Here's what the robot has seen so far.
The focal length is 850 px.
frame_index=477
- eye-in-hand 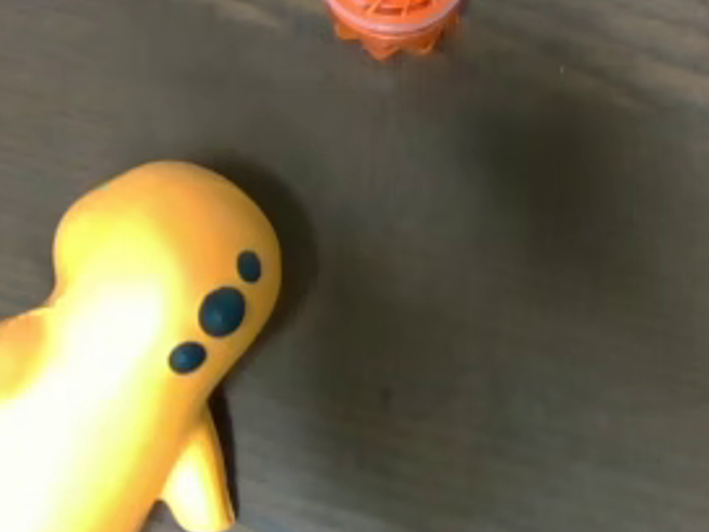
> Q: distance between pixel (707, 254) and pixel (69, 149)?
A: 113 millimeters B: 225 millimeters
B
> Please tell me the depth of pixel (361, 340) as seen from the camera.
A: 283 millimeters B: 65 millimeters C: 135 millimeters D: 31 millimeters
A
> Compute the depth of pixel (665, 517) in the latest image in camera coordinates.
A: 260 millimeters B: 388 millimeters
A
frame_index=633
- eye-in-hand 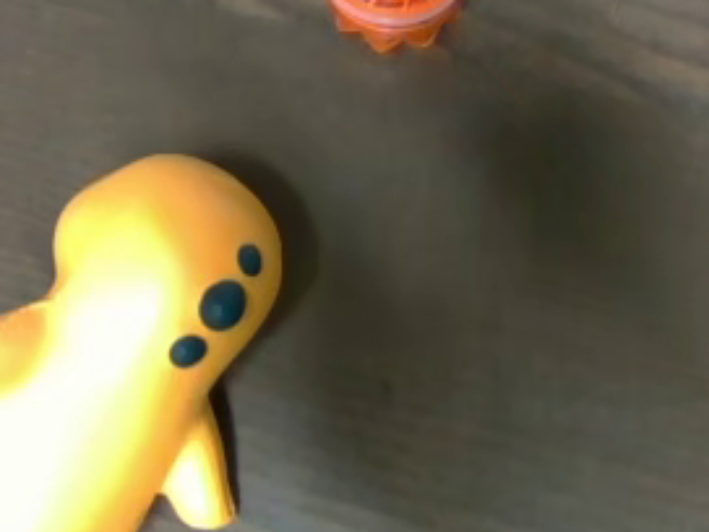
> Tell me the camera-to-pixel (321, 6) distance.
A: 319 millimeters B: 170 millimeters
A
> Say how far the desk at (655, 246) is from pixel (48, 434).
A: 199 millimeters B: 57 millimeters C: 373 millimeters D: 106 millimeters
A
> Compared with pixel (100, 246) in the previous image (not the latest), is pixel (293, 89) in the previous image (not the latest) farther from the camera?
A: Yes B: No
A
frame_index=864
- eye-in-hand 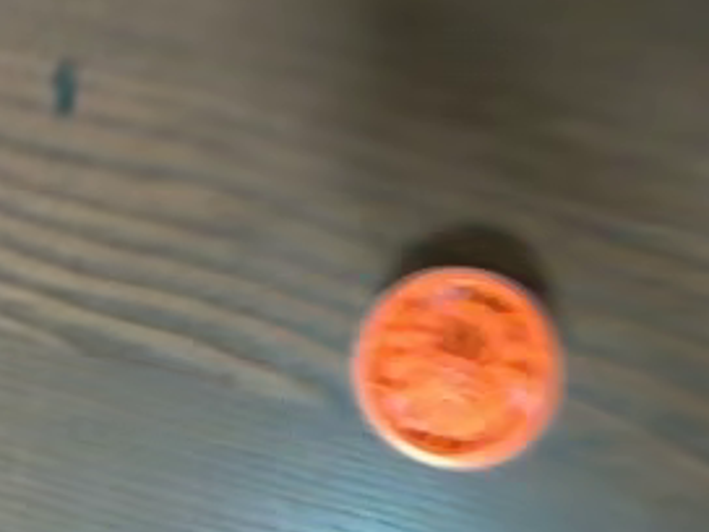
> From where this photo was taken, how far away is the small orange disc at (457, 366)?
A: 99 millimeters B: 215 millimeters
B
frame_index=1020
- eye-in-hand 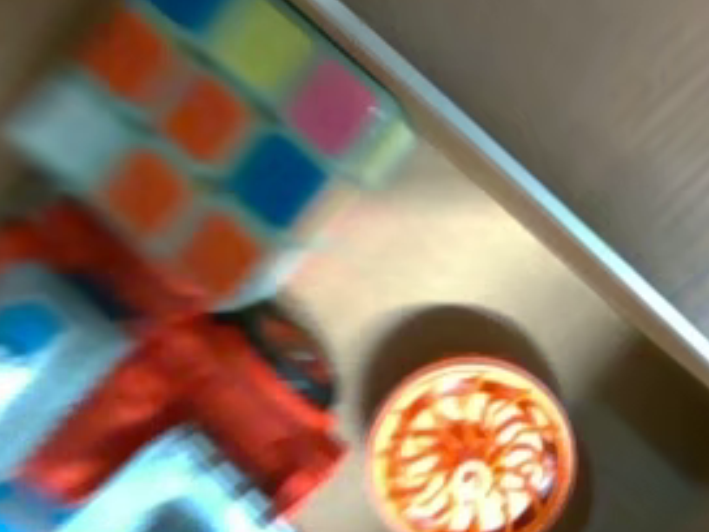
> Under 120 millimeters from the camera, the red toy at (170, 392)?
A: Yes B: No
B
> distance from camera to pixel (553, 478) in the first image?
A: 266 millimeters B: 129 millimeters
A
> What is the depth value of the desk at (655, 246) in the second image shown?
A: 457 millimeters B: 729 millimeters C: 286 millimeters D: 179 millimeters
C
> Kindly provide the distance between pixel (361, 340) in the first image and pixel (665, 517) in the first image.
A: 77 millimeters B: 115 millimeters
B
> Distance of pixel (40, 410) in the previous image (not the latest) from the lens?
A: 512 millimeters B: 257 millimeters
B
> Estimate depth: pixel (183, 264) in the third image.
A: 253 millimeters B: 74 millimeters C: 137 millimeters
A
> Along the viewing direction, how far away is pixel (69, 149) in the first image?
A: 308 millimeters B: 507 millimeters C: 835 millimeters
A
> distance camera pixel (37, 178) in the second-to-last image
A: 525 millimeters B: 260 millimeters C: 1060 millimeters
B
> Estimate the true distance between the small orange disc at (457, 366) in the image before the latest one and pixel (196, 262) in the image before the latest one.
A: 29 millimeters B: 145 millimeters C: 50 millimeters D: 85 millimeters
D
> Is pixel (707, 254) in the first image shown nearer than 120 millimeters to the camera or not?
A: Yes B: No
B
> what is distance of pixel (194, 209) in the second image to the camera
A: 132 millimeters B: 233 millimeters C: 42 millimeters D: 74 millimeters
B
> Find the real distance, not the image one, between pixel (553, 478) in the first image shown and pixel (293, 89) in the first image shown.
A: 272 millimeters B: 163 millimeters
B
